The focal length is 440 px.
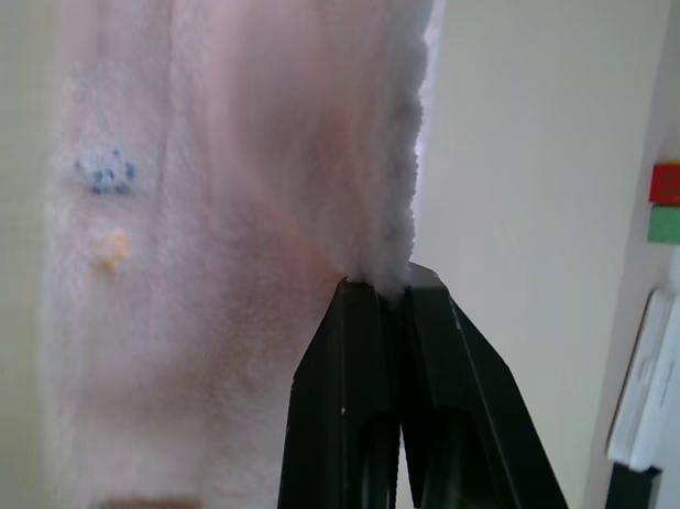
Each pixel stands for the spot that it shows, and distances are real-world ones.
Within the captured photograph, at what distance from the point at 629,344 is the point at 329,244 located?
0.503 metres

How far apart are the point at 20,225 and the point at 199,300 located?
0.147ft

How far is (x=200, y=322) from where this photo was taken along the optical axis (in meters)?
0.104

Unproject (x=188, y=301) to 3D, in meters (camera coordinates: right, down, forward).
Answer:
(-0.036, 0.011, 0.103)

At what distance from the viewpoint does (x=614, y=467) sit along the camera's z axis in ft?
1.620

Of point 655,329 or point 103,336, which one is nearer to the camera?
point 103,336

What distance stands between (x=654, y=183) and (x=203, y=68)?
49.4cm

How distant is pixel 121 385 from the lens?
104 millimetres

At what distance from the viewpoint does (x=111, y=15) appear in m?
0.102

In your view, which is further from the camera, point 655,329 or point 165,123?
point 655,329

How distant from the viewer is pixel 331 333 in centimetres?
6.8

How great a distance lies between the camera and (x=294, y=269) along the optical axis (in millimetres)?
102

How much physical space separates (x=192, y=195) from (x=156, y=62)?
3.2cm

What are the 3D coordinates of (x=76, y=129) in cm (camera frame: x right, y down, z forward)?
(-6.2, -3.0, 10.1)

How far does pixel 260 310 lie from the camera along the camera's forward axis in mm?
105

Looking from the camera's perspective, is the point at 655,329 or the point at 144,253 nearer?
the point at 144,253

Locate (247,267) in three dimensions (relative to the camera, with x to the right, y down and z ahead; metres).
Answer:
(-0.022, 0.003, 0.103)

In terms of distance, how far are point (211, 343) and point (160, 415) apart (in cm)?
2.2

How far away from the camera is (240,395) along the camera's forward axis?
0.353 feet

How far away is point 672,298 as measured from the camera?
485mm
